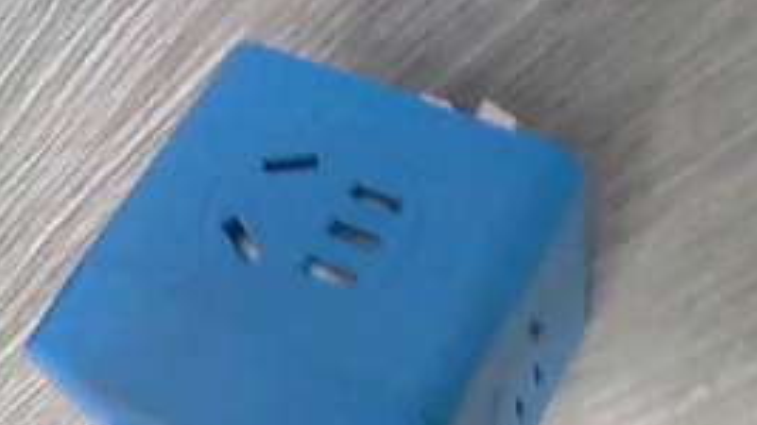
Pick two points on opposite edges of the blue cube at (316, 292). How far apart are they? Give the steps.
Actual size ≈ 7.2 cm
Opposite edges: (131, 192), (541, 413)
Size in pixels = √((541 - 131)² + (413 - 192)²) = 466 px
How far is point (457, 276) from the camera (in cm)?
14.7
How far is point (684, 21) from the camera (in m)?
0.175
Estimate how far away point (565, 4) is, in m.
0.183
